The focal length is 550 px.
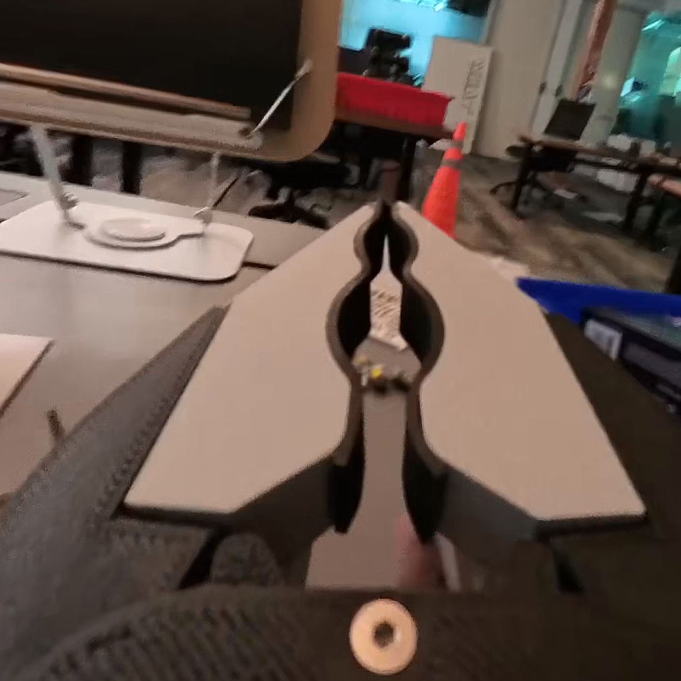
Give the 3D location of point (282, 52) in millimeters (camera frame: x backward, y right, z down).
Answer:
(-455, -49, -255)

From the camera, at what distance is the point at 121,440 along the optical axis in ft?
0.255

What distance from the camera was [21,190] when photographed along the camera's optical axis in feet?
2.133

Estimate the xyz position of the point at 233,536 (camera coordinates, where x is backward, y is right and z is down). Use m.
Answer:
(-0.068, -0.011, 0.021)

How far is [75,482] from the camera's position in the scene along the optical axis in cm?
7.4

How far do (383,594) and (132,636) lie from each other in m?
0.023

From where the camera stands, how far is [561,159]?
4.460m

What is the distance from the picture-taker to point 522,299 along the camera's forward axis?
9.5cm

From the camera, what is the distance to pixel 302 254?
0.108 metres

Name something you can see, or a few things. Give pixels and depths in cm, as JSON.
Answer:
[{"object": "stand", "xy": [319, 49], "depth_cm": 47.1}]

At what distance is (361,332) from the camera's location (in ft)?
0.367

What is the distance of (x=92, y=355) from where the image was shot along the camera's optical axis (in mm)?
382
